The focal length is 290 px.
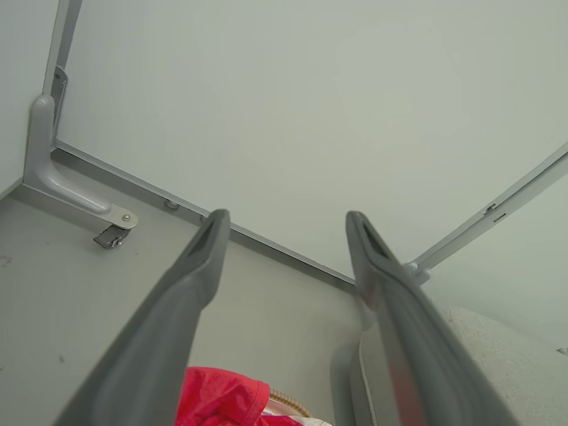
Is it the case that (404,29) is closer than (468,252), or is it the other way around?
(404,29)

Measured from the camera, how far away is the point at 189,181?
665mm

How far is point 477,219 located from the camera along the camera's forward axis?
761mm

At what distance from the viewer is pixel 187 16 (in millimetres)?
458

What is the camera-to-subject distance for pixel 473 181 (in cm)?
68.4

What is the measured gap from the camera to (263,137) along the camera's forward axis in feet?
1.965

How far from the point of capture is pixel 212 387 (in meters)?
0.373

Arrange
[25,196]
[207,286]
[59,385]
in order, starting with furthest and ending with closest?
[25,196] → [59,385] → [207,286]

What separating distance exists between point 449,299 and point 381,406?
1.852ft

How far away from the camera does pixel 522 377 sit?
19.12 inches

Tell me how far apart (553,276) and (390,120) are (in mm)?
829

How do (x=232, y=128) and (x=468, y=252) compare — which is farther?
(x=468, y=252)

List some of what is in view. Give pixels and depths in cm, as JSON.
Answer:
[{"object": "clothing", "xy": [222, 393], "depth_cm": 37.3}, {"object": "seat", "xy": [491, 355], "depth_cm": 49.8}]

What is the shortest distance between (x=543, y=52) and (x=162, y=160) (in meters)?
0.775

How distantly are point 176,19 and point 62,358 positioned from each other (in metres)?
0.576

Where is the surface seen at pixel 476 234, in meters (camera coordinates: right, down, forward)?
(0.532, 0.057, 0.793)

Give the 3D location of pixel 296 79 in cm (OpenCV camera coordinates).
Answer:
(2.4, -25.0, 52.8)

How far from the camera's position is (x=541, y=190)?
2.320 ft
